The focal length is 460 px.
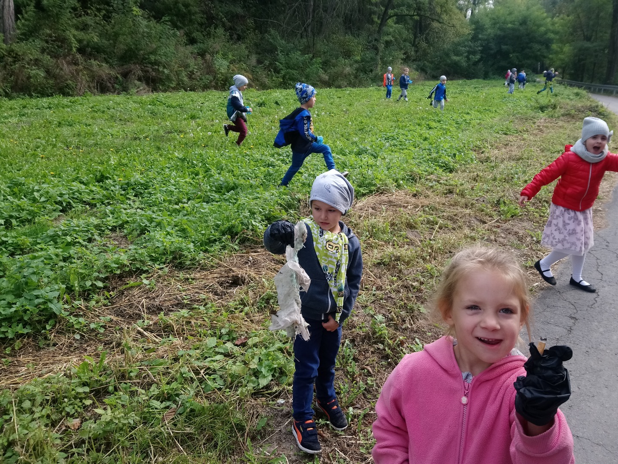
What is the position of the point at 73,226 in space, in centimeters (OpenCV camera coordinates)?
(-281, -6, 566)

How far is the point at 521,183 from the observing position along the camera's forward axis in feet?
26.4

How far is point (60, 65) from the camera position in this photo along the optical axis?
19.6 meters

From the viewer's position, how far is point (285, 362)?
3.62 meters

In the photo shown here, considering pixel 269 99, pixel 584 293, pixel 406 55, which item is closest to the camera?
pixel 584 293

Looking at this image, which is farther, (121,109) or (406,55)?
(406,55)

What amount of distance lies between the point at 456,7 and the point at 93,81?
4383 cm

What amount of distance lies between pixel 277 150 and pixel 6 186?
497cm

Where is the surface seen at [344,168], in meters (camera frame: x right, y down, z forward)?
(0.68, -1.19, 8.57)

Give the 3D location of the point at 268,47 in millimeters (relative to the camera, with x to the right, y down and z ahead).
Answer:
(-2773, -13014, 32455)

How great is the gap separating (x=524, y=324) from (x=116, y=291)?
3.93m

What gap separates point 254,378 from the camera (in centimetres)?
347

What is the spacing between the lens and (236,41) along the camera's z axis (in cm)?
3230

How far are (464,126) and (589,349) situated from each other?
10879 millimetres

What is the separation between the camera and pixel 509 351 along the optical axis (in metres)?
1.70

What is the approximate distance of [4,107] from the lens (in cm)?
1432

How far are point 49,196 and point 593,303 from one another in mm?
7025

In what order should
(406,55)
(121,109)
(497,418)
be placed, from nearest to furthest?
1. (497,418)
2. (121,109)
3. (406,55)

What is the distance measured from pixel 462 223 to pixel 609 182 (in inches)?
196

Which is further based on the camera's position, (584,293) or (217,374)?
(584,293)

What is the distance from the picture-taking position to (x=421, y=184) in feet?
26.0

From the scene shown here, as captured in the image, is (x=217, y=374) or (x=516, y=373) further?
(x=217, y=374)

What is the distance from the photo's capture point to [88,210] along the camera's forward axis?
647 centimetres
